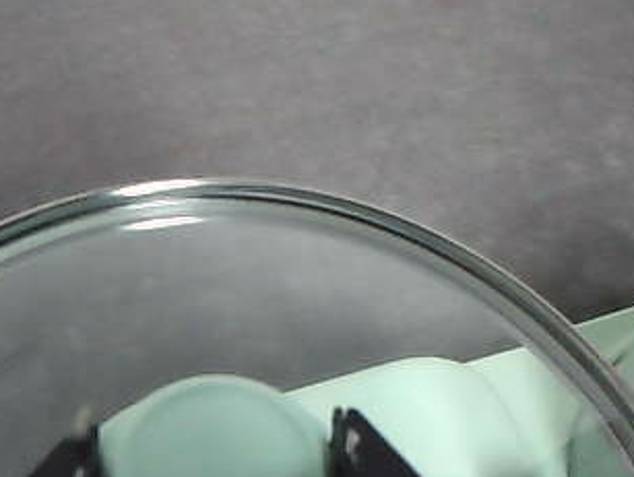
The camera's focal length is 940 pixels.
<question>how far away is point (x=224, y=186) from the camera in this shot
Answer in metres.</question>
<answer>about 0.187 m</answer>
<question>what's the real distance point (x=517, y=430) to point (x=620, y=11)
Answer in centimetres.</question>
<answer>about 35.6 cm</answer>
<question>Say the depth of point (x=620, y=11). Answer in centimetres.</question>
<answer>about 60.0 cm</answer>
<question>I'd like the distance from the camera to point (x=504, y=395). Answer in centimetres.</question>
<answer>about 34.4 cm</answer>
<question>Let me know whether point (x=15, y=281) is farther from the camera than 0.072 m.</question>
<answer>yes</answer>
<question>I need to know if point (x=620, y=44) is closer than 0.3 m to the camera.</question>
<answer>no</answer>
